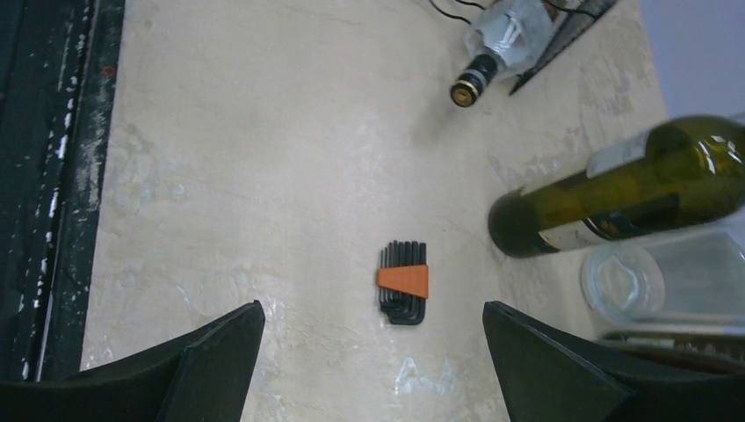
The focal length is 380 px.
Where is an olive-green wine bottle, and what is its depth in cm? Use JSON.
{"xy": [658, 184], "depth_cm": 24.4}
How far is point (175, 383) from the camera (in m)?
0.081
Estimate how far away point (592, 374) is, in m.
0.074
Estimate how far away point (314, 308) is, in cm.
32.5
